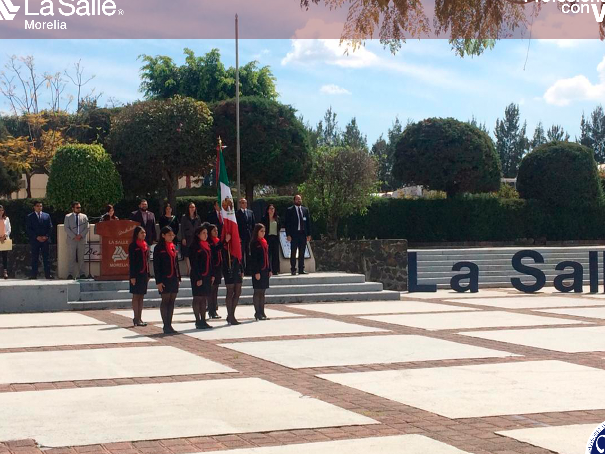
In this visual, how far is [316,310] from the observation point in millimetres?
17625

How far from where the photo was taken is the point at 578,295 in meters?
21.6

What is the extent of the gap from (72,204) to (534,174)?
19.2m

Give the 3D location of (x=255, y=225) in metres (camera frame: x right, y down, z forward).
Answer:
(-0.80, -0.02, 15.23)

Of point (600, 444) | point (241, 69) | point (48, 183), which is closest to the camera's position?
point (600, 444)

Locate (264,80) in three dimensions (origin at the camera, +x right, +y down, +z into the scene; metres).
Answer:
(-2.35, -9.03, 54.71)

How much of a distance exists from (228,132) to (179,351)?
816 inches

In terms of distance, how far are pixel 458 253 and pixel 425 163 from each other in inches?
377

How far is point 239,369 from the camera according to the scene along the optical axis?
9.94 metres

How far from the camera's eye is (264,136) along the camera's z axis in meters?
31.0

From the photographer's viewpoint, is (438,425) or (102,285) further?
(102,285)

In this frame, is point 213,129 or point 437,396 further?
point 213,129

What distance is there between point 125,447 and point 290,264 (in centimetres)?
1560

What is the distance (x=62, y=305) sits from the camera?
1782 cm

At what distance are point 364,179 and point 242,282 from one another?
13036 millimetres

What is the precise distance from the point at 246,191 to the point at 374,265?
35.0 feet

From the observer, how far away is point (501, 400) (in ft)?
26.3

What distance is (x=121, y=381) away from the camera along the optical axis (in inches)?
362

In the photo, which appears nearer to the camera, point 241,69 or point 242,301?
point 242,301

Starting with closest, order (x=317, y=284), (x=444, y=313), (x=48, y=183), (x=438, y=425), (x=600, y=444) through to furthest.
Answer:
1. (x=600, y=444)
2. (x=438, y=425)
3. (x=444, y=313)
4. (x=317, y=284)
5. (x=48, y=183)

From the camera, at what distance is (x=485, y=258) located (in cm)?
2637

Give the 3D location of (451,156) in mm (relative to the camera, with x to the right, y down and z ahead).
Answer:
(5865, -2798, 35006)

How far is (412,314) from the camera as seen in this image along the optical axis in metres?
16.5
